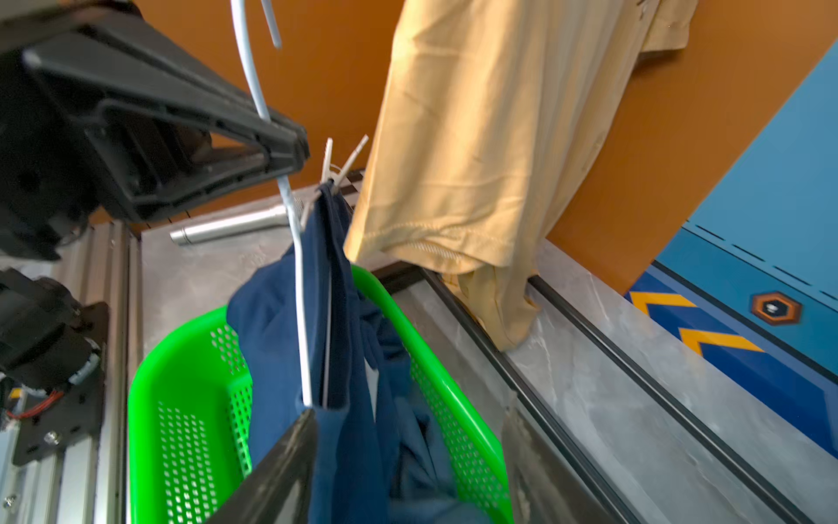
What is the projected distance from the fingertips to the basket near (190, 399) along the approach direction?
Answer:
Approx. 15.9 centimetres
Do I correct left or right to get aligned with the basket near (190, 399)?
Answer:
Left
